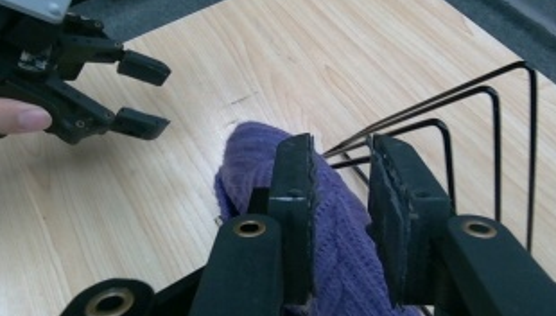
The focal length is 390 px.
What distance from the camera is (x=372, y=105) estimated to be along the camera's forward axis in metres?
0.381

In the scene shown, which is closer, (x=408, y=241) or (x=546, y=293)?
(x=546, y=293)

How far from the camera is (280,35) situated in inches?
17.29

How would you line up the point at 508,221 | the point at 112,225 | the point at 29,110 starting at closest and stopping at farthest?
the point at 29,110
the point at 508,221
the point at 112,225

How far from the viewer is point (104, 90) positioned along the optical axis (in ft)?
1.377

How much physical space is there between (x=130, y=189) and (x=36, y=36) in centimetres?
14.4

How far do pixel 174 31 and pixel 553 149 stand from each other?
0.415 m

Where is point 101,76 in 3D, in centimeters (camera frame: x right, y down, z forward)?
(-18.9, -8.8, 42.9)

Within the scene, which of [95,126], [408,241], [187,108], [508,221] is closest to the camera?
[408,241]

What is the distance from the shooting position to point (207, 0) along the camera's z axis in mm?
1427

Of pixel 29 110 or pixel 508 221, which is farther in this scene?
pixel 508 221

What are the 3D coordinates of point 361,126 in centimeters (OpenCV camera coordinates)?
(8.1, -3.0, 37.0)

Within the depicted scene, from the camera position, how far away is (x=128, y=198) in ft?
1.164

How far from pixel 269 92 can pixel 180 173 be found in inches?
4.71

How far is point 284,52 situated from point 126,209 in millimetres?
224

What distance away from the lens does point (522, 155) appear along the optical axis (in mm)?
342

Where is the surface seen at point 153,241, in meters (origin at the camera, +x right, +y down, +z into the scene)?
(-0.101, 0.068, 0.332)

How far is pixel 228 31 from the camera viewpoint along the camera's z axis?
0.448 m

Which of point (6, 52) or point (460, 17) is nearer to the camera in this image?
point (6, 52)

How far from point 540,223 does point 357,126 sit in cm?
17.6

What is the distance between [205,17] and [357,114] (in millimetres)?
223

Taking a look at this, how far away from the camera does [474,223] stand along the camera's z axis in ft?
0.226

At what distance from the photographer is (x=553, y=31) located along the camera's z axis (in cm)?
119.2
